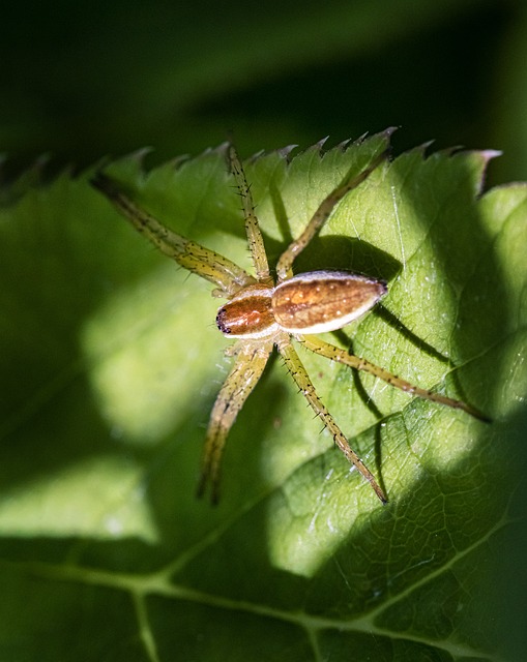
the point at <5, 227> distance from lens = 85 millimetres
depth to the spider at pixel <272, 312> = 81 millimetres
the point at <312, 567> distance to camera = 73 millimetres
the point at <5, 227> distance from the spider at pixel <272, 312> = 21 millimetres
